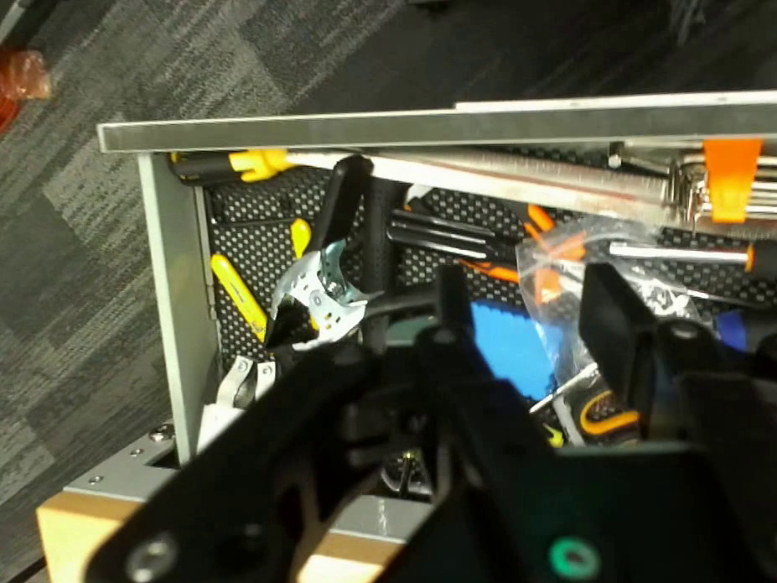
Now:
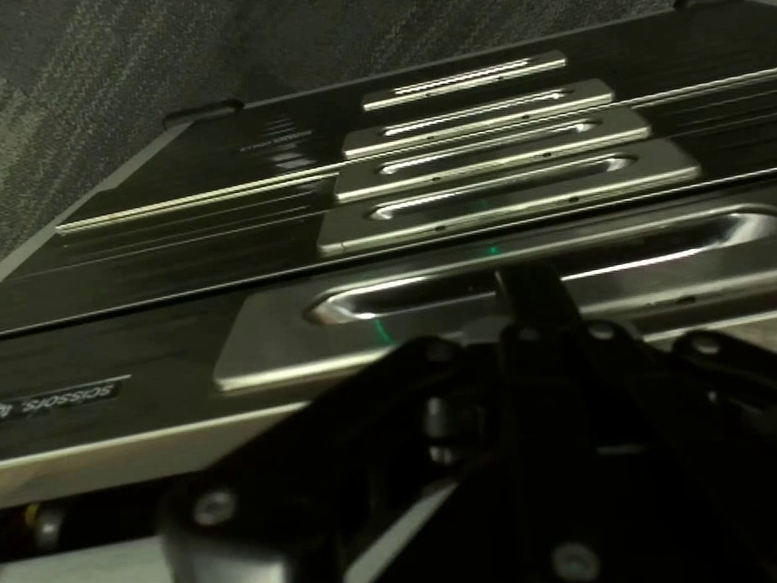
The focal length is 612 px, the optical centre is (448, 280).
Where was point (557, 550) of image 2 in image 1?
on the gripper
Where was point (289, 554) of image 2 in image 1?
on the gripper
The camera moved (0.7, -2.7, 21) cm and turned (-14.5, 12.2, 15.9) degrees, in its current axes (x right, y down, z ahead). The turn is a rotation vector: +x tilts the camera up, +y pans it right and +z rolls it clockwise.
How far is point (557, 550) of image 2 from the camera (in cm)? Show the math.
Match in image 1: it moves with the camera, so can't triangulate
Estimated depth ≈ 7.2 cm
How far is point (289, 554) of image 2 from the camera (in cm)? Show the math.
Match in image 1: it moves with the camera, so can't triangulate
Estimated depth ≈ 7.9 cm
